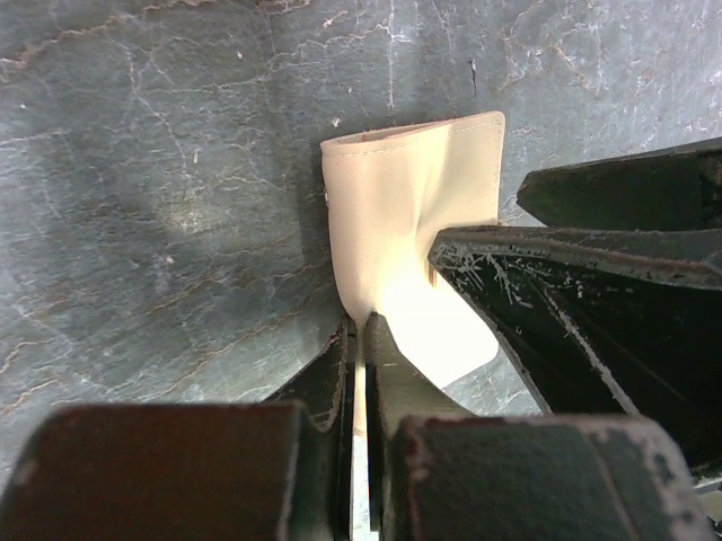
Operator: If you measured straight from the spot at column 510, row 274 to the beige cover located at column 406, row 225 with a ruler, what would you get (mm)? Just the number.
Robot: 39
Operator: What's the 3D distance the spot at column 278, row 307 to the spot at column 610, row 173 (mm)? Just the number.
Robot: 112
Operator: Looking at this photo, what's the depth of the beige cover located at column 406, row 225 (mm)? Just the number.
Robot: 140
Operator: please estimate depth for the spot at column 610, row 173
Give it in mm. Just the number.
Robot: 136
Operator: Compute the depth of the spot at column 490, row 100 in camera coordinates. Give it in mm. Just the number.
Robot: 176
